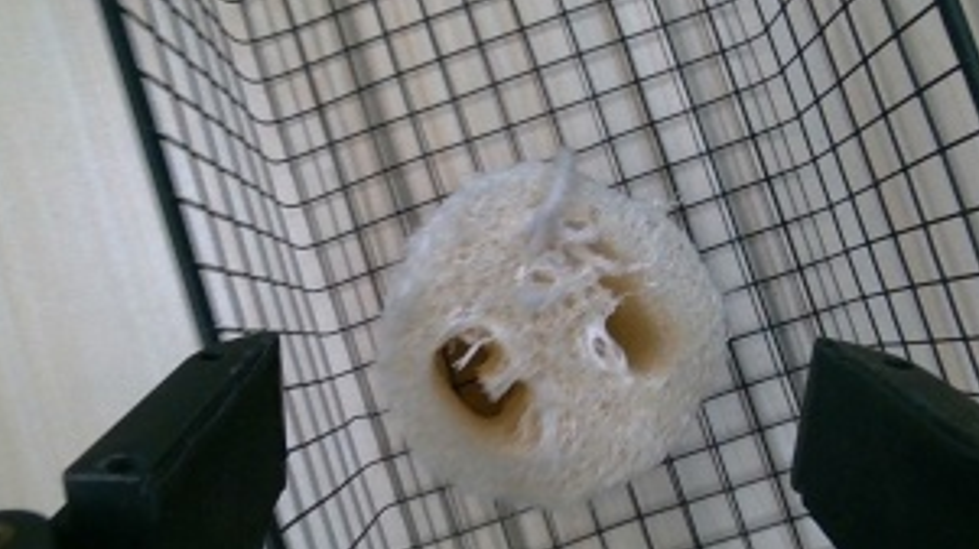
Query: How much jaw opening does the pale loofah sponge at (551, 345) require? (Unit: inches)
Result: 2.3 inches
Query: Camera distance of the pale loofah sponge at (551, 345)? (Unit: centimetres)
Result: 12.4 centimetres
